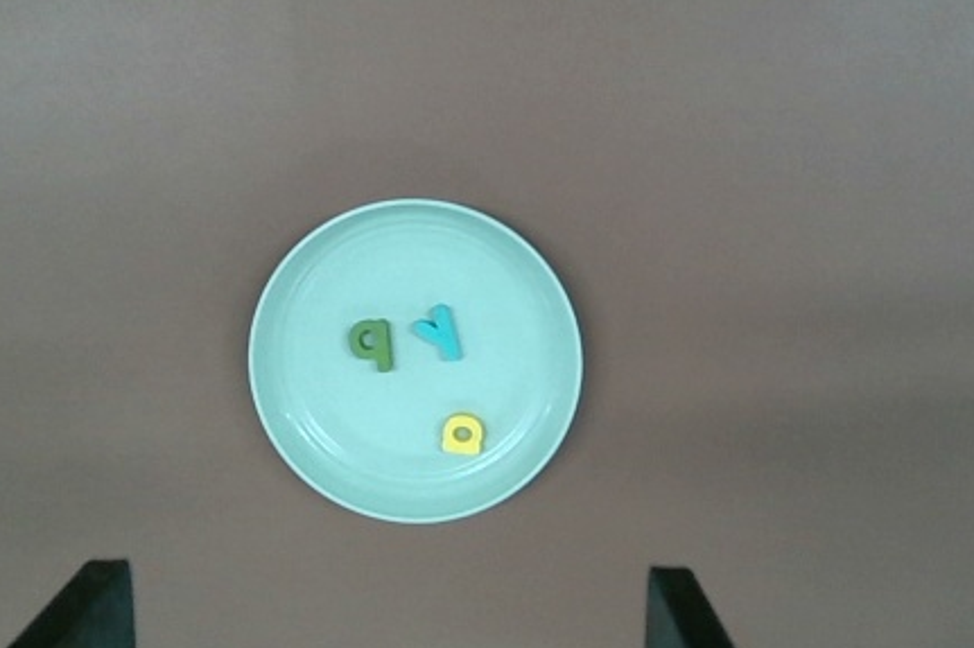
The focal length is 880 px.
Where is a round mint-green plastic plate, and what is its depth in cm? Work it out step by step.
Position in the image: (351, 423)
Edges: (298, 245), (532, 478)
Size in pixels = sqrt((532 - 298)^2 + (478 - 245)^2) = 330 px
Physical size: about 19.9 cm
Distance = focal length * physical size / size in pixels = 880 * 19.9 / 330 = 53.1 cm
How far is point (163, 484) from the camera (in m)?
0.566
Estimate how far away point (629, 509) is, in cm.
55.6
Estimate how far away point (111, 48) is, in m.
0.524
